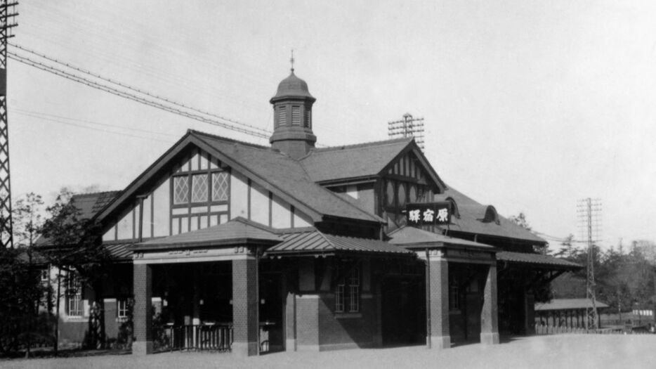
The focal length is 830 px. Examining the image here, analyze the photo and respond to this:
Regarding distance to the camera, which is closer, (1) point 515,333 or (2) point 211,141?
(2) point 211,141

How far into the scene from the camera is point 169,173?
29688 millimetres

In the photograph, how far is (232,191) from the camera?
28.3 metres

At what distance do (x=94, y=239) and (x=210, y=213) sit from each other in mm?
4235

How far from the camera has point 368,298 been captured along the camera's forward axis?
28.7 metres

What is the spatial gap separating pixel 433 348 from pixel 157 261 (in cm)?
952

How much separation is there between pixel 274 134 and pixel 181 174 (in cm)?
680

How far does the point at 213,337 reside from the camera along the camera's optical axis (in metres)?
26.2

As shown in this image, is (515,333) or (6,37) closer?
(6,37)

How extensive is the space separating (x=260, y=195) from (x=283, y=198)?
1.13 m

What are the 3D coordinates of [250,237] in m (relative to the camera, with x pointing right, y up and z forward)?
(-2.29, -1.55, 24.47)

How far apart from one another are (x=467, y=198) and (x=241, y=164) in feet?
57.1

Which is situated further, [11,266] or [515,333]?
[515,333]

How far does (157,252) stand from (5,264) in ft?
14.8

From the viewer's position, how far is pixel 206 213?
94.2 feet

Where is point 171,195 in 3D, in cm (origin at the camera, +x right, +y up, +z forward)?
(-557, -40, 2950)

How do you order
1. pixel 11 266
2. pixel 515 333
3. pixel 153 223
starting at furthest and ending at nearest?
pixel 515 333 > pixel 153 223 > pixel 11 266

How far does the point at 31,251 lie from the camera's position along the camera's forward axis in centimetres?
2583

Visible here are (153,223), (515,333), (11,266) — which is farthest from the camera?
(515,333)

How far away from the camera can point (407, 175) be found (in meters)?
32.3

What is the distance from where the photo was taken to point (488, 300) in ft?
100

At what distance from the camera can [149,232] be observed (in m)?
29.9

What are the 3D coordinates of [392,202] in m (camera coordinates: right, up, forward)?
(2.45, -0.69, 31.39)
